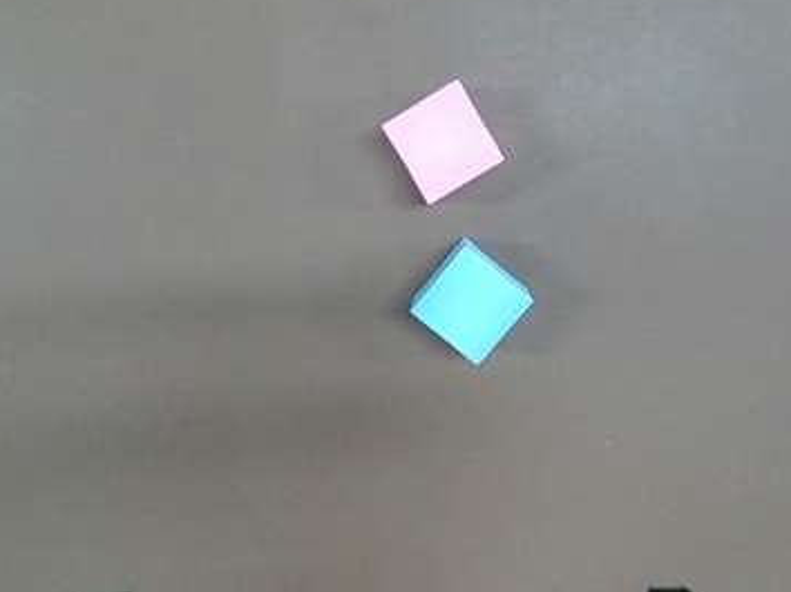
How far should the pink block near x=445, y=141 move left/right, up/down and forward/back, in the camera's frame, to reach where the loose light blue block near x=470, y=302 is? right: 1.7 cm; down: 10.6 cm; forward: 1.7 cm
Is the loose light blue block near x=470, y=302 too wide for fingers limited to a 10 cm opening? no
